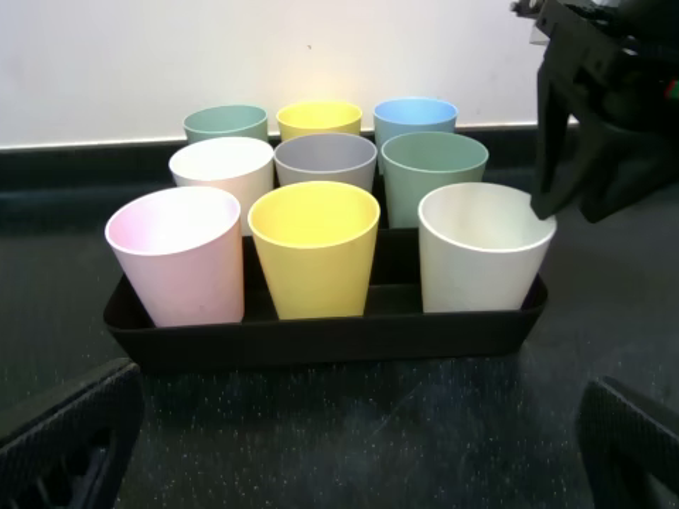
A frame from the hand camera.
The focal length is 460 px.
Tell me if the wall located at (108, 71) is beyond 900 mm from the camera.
no
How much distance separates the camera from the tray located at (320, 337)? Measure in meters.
0.27 m
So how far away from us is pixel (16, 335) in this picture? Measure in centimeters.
32 cm
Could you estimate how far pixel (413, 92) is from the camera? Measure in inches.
19 in
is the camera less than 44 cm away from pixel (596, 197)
yes
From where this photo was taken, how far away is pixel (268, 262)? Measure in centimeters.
26 cm
